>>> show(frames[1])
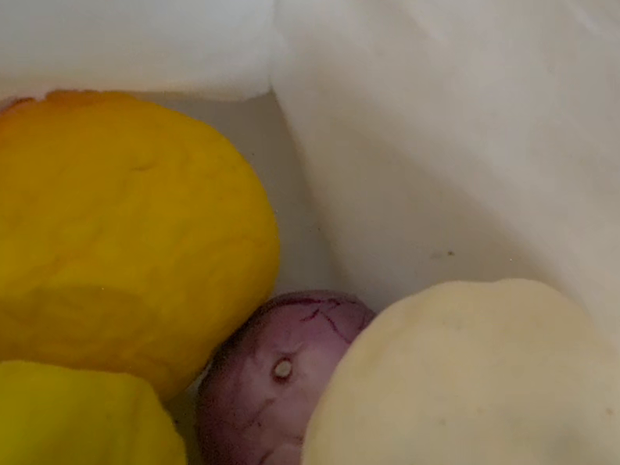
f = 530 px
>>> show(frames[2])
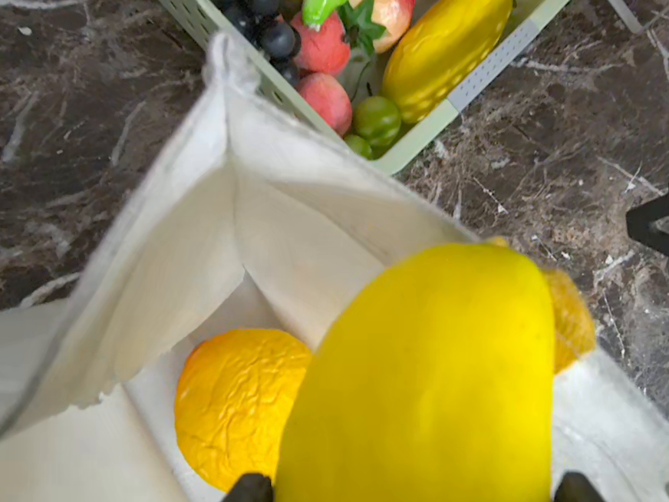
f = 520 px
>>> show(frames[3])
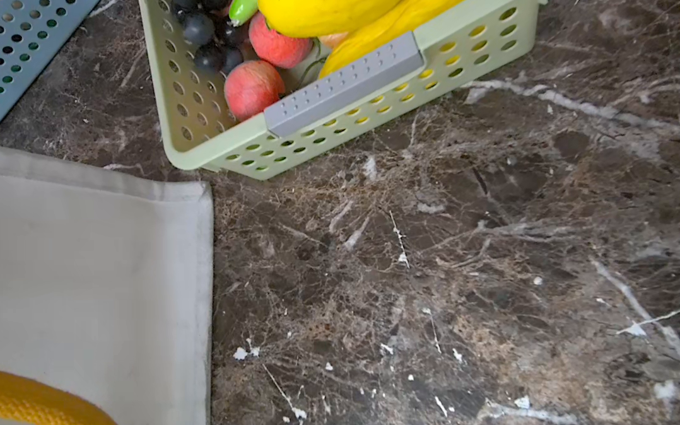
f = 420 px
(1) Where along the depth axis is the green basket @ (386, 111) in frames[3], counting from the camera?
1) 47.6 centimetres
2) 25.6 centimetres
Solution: 2
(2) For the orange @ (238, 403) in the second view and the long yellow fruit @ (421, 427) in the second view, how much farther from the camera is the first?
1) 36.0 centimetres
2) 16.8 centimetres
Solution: 2
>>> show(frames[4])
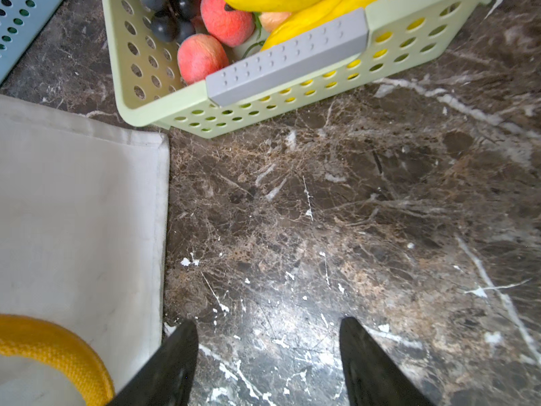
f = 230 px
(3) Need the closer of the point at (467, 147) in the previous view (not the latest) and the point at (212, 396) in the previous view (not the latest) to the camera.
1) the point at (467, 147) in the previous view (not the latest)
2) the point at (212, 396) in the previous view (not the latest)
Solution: 1
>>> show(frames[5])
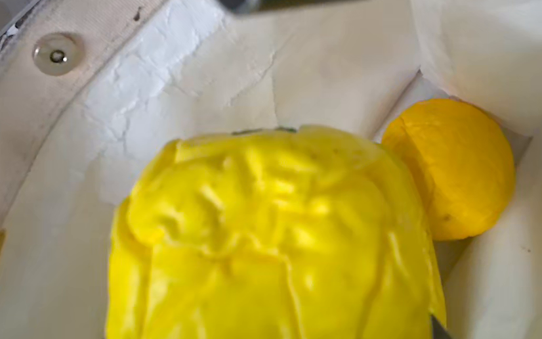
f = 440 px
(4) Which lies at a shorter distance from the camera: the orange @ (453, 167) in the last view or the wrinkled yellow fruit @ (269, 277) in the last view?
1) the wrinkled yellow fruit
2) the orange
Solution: 1
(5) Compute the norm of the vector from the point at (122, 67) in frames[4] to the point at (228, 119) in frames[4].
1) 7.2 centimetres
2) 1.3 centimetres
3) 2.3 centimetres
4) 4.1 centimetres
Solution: 1
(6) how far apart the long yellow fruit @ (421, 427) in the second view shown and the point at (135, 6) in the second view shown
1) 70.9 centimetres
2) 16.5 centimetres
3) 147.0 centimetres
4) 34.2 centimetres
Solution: 4
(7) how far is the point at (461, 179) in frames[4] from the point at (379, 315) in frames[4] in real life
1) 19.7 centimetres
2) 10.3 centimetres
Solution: 2
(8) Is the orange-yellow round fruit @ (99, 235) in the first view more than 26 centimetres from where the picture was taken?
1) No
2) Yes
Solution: 1
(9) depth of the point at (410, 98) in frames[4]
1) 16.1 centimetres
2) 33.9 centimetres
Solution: 1
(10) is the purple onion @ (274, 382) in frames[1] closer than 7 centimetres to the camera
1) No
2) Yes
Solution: 1
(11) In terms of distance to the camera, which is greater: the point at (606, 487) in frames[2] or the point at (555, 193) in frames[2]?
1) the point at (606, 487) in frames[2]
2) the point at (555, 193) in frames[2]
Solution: 2
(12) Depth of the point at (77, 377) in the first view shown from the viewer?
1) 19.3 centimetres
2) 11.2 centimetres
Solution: 2
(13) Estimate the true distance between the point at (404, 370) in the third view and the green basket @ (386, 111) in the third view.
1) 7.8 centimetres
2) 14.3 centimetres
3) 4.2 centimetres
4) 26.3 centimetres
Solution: 2
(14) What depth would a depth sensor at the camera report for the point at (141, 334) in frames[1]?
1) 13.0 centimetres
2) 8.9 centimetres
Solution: 1
